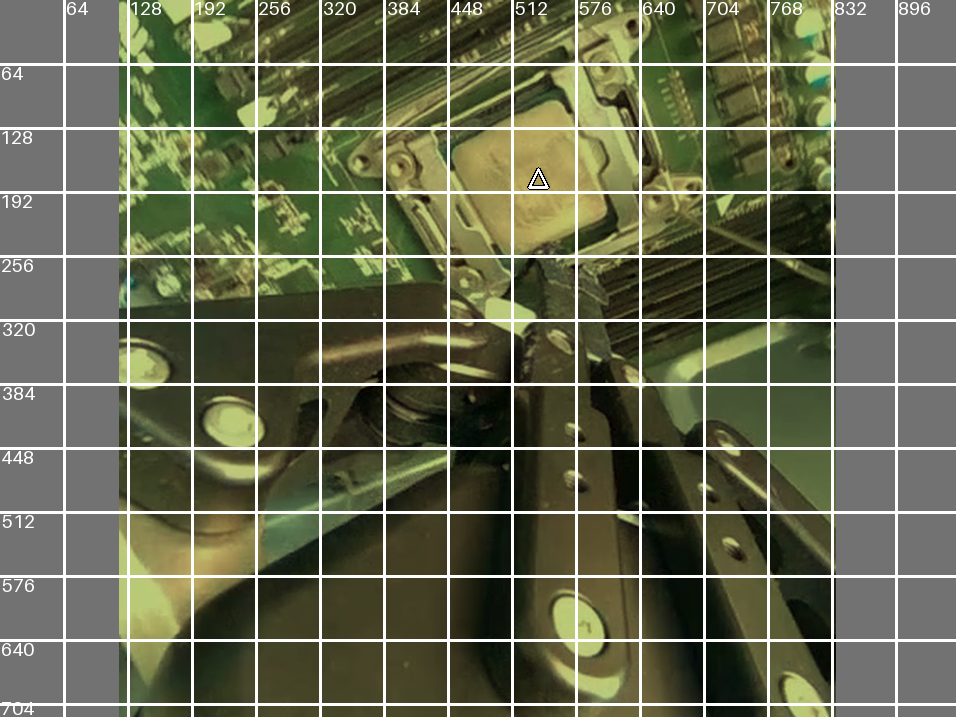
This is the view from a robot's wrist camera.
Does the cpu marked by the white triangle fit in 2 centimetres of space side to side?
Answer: Nope
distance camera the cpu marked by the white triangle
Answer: Roughly 21.4 centimetres
